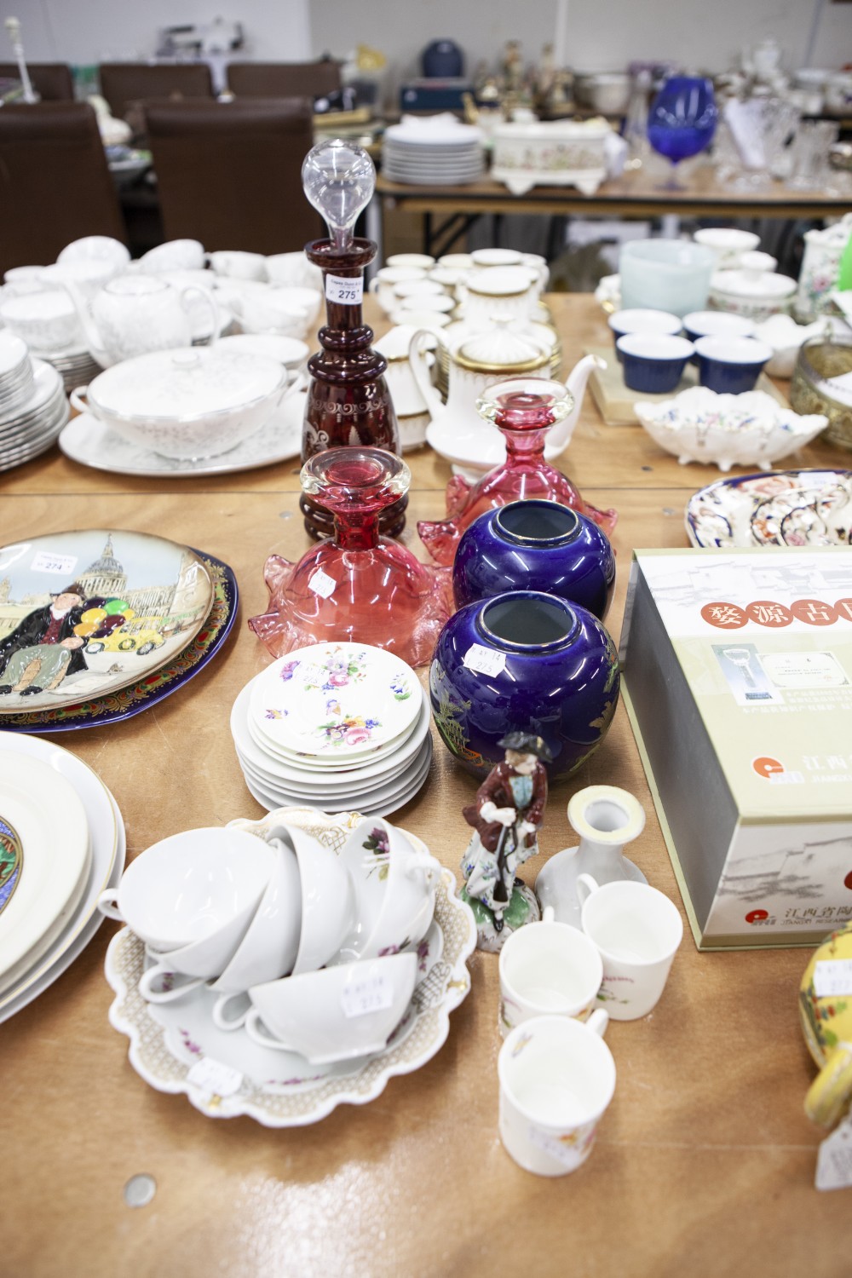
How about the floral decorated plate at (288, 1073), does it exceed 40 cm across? No.
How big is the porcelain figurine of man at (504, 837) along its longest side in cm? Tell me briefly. Around 14.9 cm, longest side.
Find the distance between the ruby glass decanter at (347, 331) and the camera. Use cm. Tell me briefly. About 109.3 cm.
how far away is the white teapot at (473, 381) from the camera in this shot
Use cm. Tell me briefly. 119.7 cm, roughly.
